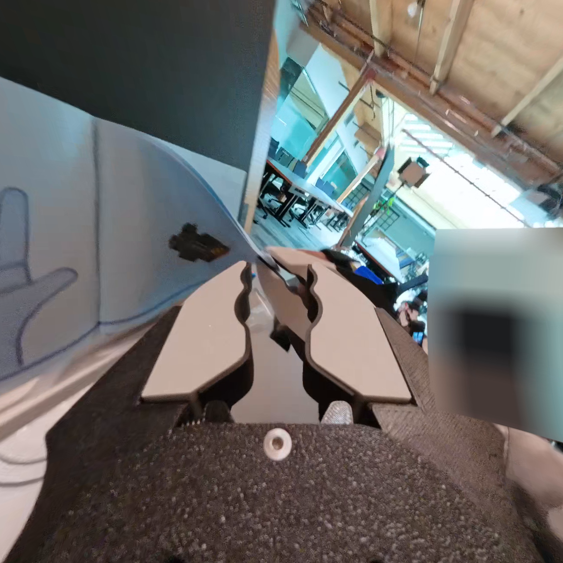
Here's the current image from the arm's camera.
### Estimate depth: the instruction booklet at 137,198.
Approximately 0.112m.

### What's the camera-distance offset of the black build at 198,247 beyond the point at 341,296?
Approximately 0.060m.

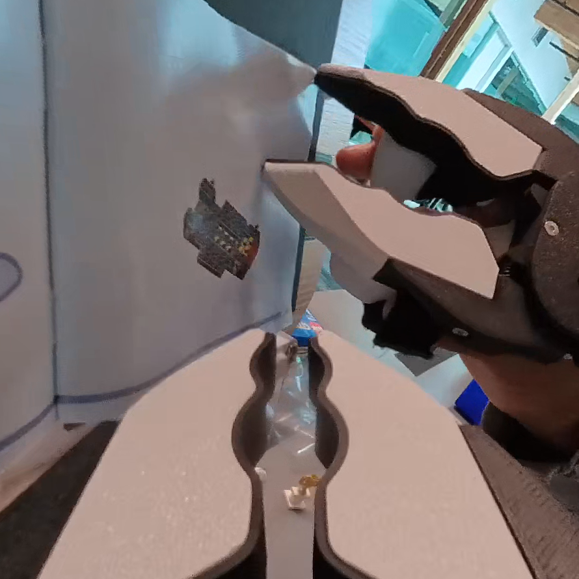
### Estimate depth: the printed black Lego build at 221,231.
Approximately 0.159m.

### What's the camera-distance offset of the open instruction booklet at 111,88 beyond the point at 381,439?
Approximately 0.027m.

